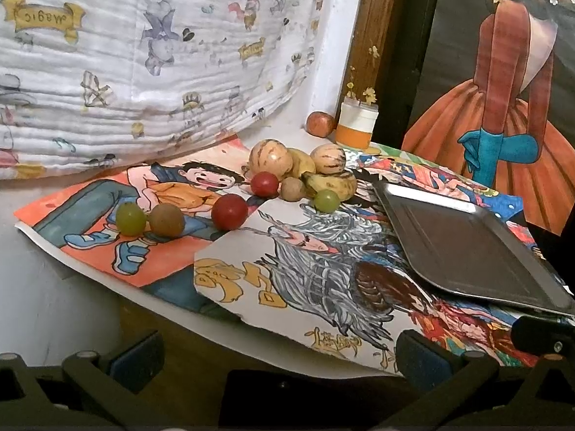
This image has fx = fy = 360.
To get the metal tray near (457, 244) out of the picture by the shortest sideways route, do I slide it right or left? Answer in JSON.
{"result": "right"}
If a scanner moves across this frame left to right, which of the green grape near (130, 220) or the red tomato near (228, 211) gets scanned earlier? Answer in JSON.
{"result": "the green grape"}
